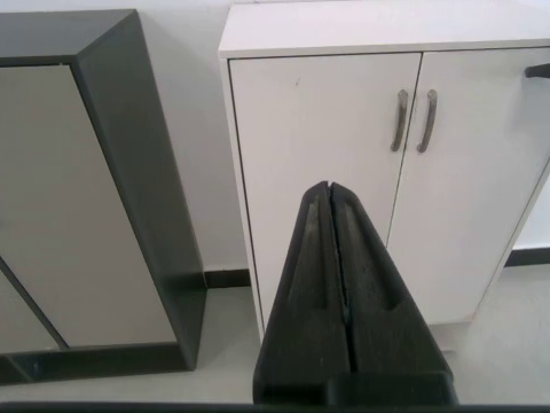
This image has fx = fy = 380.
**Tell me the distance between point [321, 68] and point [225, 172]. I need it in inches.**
19.7 in

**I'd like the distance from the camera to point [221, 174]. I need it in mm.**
950 mm

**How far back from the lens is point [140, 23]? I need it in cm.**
72.0 cm

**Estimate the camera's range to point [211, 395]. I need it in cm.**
94.7 cm

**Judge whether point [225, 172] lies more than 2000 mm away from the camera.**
no

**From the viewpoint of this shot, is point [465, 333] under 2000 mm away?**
yes

